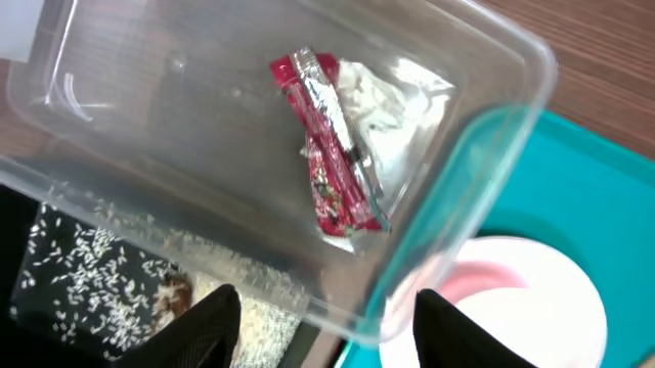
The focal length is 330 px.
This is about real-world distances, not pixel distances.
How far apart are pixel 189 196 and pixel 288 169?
0.087 meters

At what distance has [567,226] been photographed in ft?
0.921

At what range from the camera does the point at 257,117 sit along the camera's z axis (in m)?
0.267

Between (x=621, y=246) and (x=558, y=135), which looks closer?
(x=558, y=135)

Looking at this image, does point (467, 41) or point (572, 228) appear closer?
point (467, 41)

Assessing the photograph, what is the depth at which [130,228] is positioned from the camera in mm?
288

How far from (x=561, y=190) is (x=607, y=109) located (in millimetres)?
72

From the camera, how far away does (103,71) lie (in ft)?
0.859

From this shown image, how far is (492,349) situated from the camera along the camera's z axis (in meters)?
0.061

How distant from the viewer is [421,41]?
0.833ft

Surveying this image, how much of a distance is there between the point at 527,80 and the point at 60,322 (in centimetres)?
46.1

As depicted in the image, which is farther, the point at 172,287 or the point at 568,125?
the point at 172,287

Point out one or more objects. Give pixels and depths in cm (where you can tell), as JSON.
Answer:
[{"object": "white tissue", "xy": [394, 97], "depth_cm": 25.4}, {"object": "red wrapper", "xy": [333, 175], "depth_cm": 22.8}, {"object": "clear tub", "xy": [490, 133]}]

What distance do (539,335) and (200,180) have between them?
294 mm

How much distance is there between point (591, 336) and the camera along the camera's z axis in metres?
0.275

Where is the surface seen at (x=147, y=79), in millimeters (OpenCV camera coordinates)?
(-144, -84, 263)

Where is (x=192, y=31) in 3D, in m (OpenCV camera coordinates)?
(-0.105, -0.119, 0.255)

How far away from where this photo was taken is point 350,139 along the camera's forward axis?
211 mm
